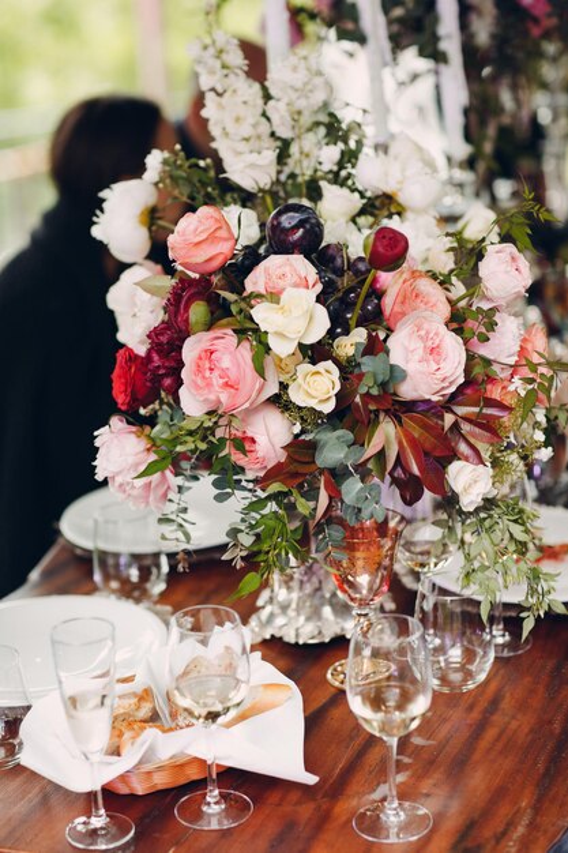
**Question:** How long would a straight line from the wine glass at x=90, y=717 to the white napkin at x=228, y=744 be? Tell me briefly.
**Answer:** About 17 centimetres, straight-line.

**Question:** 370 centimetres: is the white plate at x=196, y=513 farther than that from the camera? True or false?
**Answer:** false

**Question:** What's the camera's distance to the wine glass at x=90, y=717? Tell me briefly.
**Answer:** Roughly 162 centimetres.

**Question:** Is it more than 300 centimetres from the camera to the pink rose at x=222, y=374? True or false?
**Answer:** false

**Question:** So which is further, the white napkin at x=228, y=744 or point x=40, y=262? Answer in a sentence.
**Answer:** Point x=40, y=262 is the farther one.

